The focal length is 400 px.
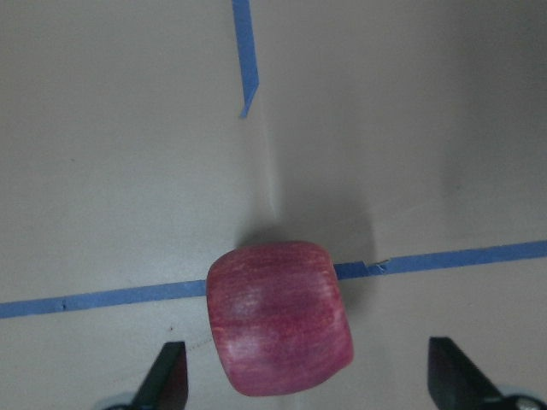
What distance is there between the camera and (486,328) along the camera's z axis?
0.792ft

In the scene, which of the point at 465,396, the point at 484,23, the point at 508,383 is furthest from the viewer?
the point at 508,383

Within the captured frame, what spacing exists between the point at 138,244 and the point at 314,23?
17.0 cm

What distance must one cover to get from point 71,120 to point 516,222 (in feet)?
0.899

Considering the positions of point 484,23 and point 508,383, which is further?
point 508,383

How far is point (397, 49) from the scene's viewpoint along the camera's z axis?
0.747 ft

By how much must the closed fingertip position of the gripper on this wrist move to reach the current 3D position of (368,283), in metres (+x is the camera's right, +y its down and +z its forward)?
(0.045, -0.010, 0.082)

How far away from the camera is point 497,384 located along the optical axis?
245mm

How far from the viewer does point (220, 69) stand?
0.769 feet

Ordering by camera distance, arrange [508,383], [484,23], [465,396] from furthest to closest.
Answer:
[508,383], [484,23], [465,396]

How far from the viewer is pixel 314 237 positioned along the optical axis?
24.2 centimetres

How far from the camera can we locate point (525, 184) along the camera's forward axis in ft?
0.759

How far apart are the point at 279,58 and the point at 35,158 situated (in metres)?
0.162

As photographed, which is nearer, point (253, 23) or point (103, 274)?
point (253, 23)

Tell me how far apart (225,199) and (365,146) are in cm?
9.0

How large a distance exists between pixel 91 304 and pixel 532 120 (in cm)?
28.9

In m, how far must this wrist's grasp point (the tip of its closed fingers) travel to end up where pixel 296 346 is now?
0.022

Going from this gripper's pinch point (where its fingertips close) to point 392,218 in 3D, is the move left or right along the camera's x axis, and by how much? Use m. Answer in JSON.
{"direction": "right", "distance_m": 0.058}

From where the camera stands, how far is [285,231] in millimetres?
242

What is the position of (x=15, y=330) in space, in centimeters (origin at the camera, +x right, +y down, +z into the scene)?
(-17.0, 8.3, 25.9)

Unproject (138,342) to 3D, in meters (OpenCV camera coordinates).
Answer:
(-0.087, 0.089, 0.255)

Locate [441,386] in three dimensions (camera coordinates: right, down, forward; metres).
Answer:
(0.056, 0.061, 0.134)

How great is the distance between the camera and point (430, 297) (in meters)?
0.241

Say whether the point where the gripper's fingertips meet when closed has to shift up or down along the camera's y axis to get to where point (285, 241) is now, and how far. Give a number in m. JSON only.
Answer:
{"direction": "up", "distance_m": 0.035}

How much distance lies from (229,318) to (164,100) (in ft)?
0.442

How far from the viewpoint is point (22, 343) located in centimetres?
26.0
